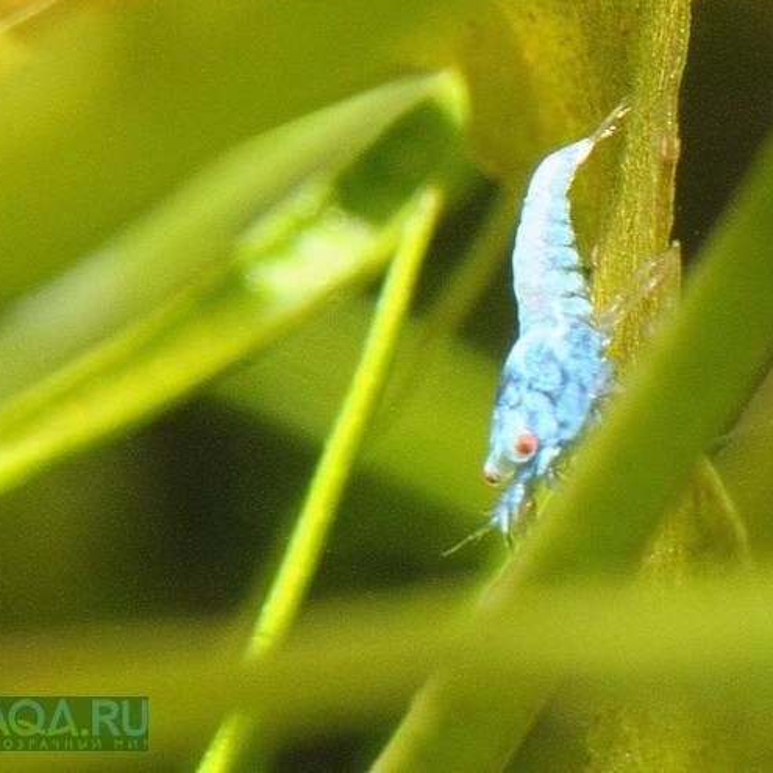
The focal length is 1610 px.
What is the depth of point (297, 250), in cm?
6.0
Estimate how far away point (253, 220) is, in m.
0.060
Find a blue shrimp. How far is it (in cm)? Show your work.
Position in the image: (547, 342)
Endpoints: (509, 539), (622, 102)
Size in pixels = sqrt((622 - 509)^2 + (539 - 102)^2) = 451 px
True size ≈ 1.8 cm
Depth = focal length * true size / size in pixels = 1610 * 1.8 / 451 = 6.4 cm
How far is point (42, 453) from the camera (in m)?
0.053
